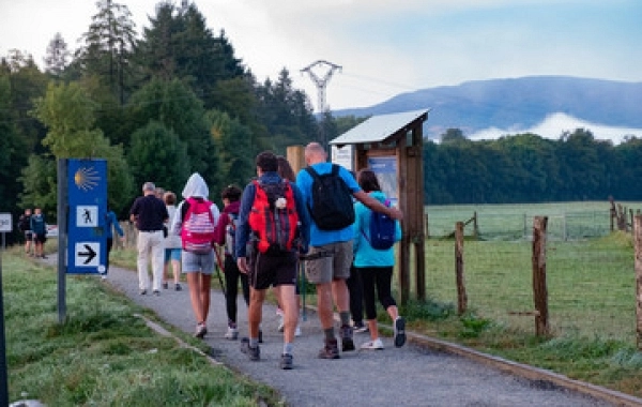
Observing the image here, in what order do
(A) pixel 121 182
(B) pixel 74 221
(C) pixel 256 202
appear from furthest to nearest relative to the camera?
(A) pixel 121 182, (B) pixel 74 221, (C) pixel 256 202

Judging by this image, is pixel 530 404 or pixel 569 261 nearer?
pixel 530 404

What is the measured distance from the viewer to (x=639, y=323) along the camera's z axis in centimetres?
964

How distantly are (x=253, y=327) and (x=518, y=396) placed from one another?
317cm

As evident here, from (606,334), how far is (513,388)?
13.1 feet

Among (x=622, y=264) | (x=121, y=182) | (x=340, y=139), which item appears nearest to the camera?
(x=340, y=139)

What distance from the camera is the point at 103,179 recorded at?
13.0m

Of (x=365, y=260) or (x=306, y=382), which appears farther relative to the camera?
(x=365, y=260)

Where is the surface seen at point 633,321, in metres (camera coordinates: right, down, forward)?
(4.36, 1.65, 15.44)

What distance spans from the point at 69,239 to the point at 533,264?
538cm

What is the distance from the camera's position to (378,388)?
9.20 meters

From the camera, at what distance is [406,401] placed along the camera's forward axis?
8.58 metres

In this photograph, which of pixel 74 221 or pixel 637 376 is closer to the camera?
pixel 637 376

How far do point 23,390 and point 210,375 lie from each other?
73.0 inches

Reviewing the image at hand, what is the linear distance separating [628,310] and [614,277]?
8818mm

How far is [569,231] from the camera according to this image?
50969mm

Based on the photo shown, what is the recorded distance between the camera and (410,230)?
1423cm

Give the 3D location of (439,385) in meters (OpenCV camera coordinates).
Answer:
(0.99, 1.52, 9.31)

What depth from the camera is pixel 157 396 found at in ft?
25.5

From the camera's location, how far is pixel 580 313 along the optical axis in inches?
703

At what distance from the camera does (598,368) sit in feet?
31.0

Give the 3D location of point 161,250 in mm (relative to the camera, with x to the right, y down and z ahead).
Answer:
(-2803, 816, 19422)

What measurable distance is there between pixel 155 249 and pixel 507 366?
35.0 feet
